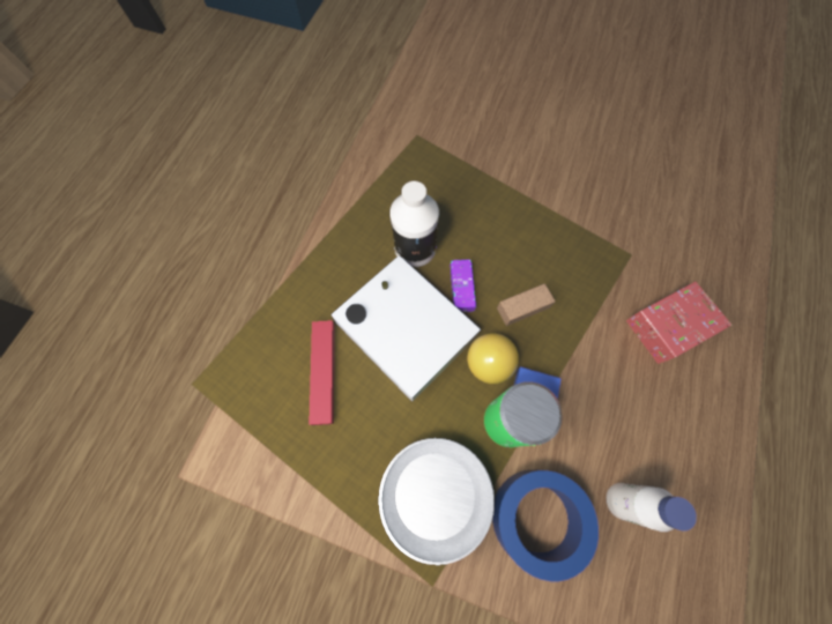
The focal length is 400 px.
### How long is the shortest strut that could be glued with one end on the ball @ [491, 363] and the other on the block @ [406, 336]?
roughly 0.2 inches

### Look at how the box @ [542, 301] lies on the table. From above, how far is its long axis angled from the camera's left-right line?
roughly 23°

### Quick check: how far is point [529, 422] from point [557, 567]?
roughly 6.7 inches

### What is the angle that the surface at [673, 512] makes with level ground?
roughly 1°

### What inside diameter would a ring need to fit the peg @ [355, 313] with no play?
roughly 1.1 inches

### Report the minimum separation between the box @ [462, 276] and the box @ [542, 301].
roughly 1.4 inches

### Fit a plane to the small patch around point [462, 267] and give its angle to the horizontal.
roughly 0°

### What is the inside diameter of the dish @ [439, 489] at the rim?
roughly 5.1 inches

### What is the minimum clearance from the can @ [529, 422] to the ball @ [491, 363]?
roughly 0.6 inches

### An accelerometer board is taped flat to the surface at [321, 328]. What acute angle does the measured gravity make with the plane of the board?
roughly 90°

